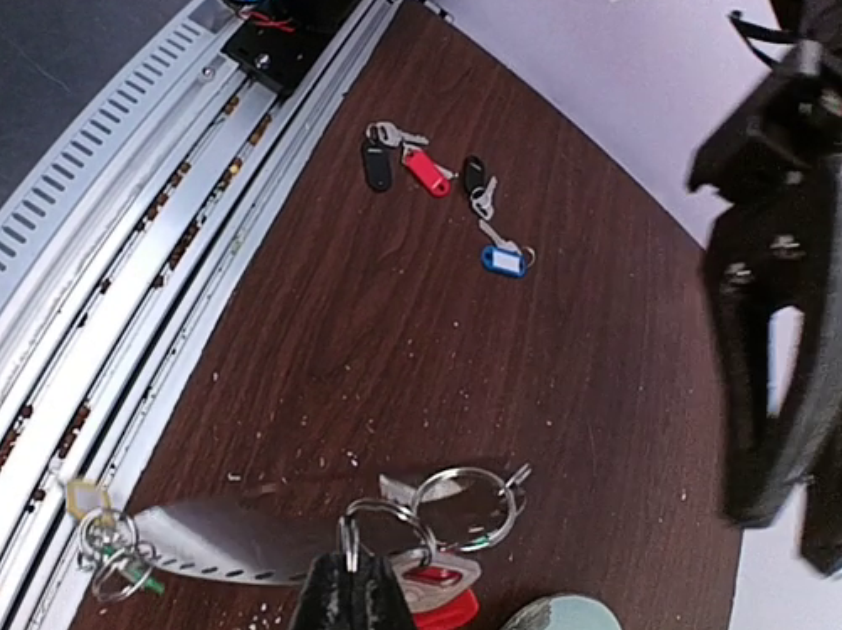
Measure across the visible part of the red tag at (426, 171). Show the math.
Real size ~ 4.8 cm
Endpoints: (410, 153), (447, 195)
Size in the image = sqrt((447 - 410)**2 + (195 - 153)**2) = 56 px
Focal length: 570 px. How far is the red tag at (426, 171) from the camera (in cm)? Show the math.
Distance from the camera = focal length * real size / size in the image = 570 * 4.8 / 56 = 48.9 cm
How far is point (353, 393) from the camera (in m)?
0.388
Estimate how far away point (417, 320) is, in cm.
43.2
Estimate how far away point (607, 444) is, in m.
0.487
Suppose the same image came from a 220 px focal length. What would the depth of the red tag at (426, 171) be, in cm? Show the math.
Distance from the camera = focal length * real size / size in the image = 220 * 4.8 / 56 = 18.9 cm
